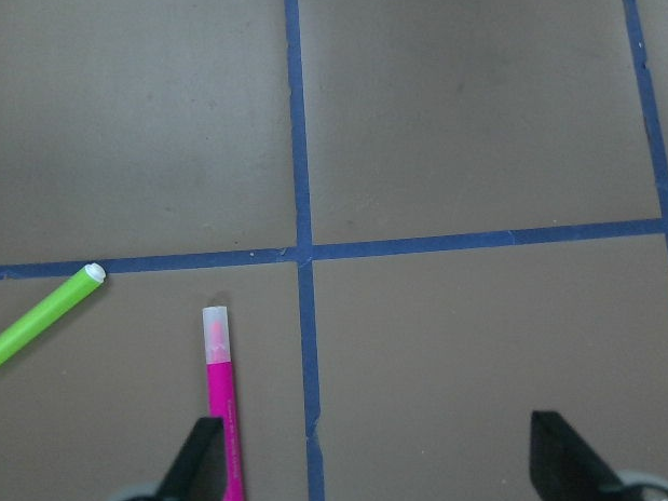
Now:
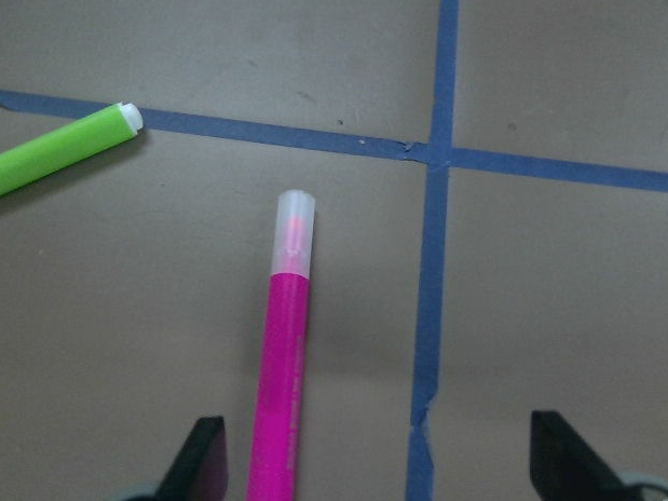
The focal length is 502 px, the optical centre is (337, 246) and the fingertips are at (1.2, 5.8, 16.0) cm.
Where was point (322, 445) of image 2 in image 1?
[255, 458]
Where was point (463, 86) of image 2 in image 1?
[315, 197]
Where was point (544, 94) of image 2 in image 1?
[371, 191]
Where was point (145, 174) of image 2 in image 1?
[114, 308]
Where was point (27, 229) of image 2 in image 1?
[52, 358]
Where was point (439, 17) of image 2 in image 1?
[292, 143]
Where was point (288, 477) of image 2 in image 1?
[237, 482]
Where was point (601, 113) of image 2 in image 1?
[412, 197]
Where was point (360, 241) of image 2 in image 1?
[261, 325]
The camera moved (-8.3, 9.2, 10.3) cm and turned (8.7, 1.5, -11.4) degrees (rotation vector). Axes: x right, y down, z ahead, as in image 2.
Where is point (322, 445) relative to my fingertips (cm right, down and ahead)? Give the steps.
Match in image 1: (255, 458)
Lens distortion: small
Without the rotation = (255, 458) rotated by (-8.7, -1.5, 11.4) degrees = (183, 532)
Parallax in x = 183 - 322 = -139 px
Pixels from centre = 183 - 337 = -154 px
Depth = (focal length · move right - pixels from centre · move ahead) / parallax = (502 · (-8.3) - (-154) · 10.3) / (-139) = (-4166.6 - (-1586.2)) / (-139) = -2580.4 / (-139) = 18.6 cm
Right of the camera = (x - centre x) · depth / focal length = (322 - 337) · 18.6 / 502 = -0.6 cm
Down from the camera = (y - centre y) · depth / focal length = (445 - 246) · 18.6 / 502 = 7.4 cm
From the fingertips = (right, down, depth) - fingertips = (-0.6, 7.4, 18.6) - (1.2, 5.8, 16.0) = (-1.8, 1.6, 2.6) cm
Would closing now pinch that exact spot? no
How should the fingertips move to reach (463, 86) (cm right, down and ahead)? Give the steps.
Match in image 1: (315, 197)
Lens distortion: small
Without the rotation = (315, 197) rotated by (-8.7, -1.5, 11.4) degrees = (305, 268)
Parallax in y = 268 - 86 = 182 px
Pixels from centre = 268 - 246 = 22 px
Depth = (focal length · move down - pixels from centre · move ahead) / parallax = (502 · 9.2 - 22 · 10.3) / 182 = (4618.4 - 226.6) / 182 = 4391.8 / 182 = 24.1 cm
Right of the camera = (x - centre x) · depth / focal length = (463 - 337) · 24.1 / 502 = 6.0 cm
Down from the camera = (y - centre y) · depth / focal length = (86 - 246) · 24.1 / 502 = -7.7 cm
From the fingertips = (right, down, depth) - fingertips = (6.0, -7.7, 24.1) - (1.2, 5.8, 16.0) = (4.8, -13.5, 8.1) cm
Would closing now pinch that exact spot? no
